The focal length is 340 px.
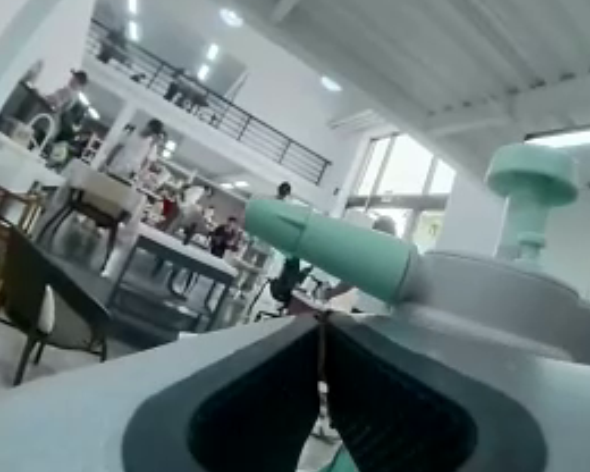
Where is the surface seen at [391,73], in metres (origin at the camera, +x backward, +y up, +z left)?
(-2.884, 1.494, -0.915)

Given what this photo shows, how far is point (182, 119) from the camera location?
4749 millimetres

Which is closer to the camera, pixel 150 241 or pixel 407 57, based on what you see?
pixel 150 241

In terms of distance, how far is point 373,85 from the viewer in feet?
9.614

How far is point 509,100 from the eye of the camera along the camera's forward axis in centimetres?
244.2

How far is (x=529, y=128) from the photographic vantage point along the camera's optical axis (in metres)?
2.762

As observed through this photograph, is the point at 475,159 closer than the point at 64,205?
No

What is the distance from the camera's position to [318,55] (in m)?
2.676

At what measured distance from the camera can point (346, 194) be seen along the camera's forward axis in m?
5.444

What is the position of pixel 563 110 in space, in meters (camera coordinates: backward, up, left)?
(-2.078, 0.854, -2.073)

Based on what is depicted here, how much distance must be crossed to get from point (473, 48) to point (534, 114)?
29.65 inches

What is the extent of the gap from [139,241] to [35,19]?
1.719 m

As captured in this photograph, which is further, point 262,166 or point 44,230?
point 262,166

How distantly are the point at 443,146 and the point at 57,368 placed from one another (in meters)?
3.679

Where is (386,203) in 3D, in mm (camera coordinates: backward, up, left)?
(-5280, 485, -1439)

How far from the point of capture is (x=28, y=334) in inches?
42.82

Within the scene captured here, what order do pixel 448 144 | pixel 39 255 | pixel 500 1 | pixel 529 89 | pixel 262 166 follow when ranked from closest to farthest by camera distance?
pixel 39 255, pixel 500 1, pixel 529 89, pixel 448 144, pixel 262 166

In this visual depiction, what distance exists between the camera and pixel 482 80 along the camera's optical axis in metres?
2.420

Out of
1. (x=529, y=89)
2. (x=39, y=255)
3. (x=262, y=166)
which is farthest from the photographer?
(x=262, y=166)

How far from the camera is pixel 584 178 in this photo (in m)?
3.152

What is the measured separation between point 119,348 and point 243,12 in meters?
2.697

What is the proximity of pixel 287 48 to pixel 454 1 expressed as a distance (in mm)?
1492

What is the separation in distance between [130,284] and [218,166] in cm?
373.9
